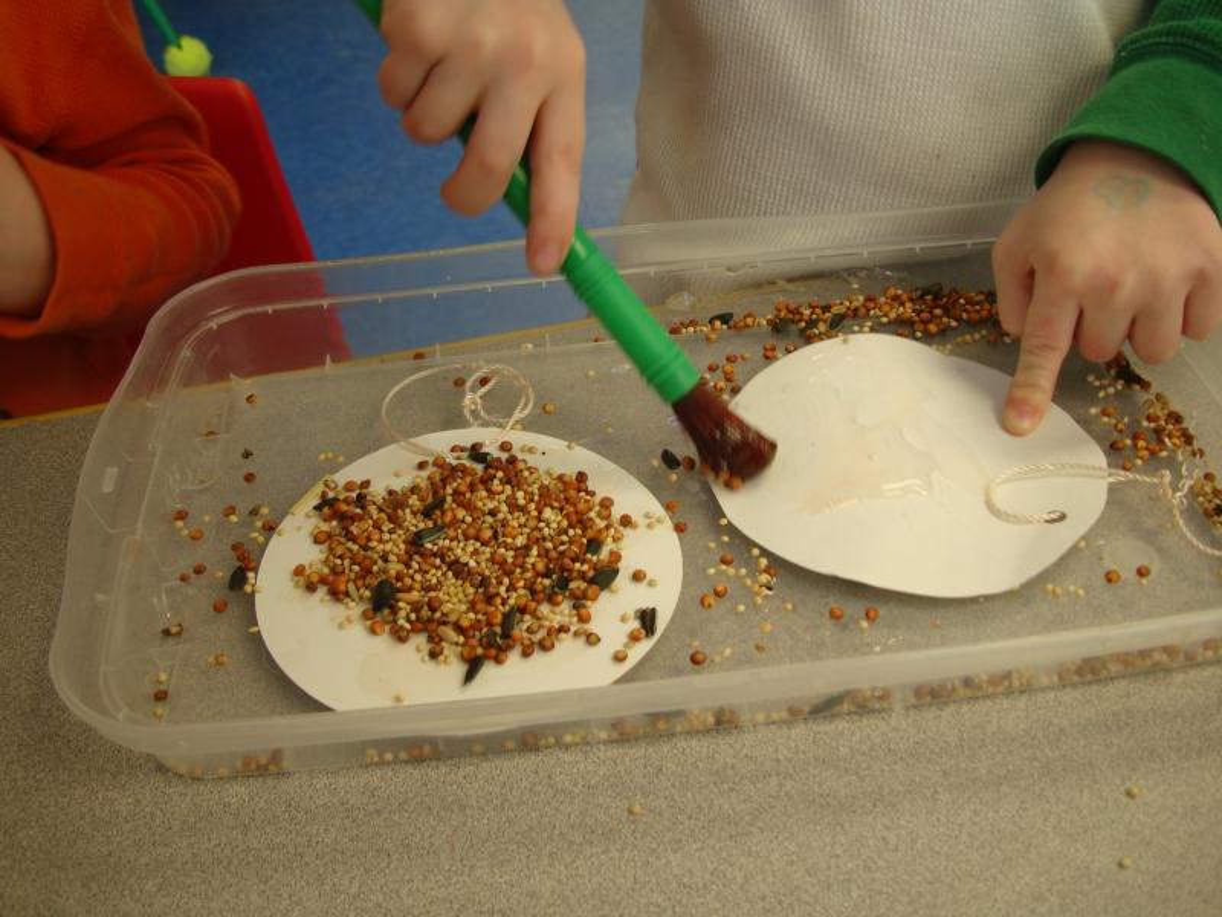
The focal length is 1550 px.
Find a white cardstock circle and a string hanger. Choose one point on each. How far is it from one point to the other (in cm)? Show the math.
White cardstock circle: pixel (402, 664), depth ≈ 38.4 cm
String hanger: pixel (468, 404), depth ≈ 44.7 cm
Gap in the image plane ≈ 6.7 cm
Depth gap = 44.7 - 38.4 = 6.3 cm
Total distance = √(gap in the image plane² + depth gap²) = √(6.7² + 6.3²) = 9.2 cm
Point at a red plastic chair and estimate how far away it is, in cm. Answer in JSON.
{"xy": [263, 230], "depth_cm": 55.2}
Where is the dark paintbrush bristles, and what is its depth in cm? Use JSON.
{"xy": [723, 437], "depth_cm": 40.0}
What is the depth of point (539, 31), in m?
0.346
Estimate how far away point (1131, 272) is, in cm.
40.2
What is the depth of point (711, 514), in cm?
41.6
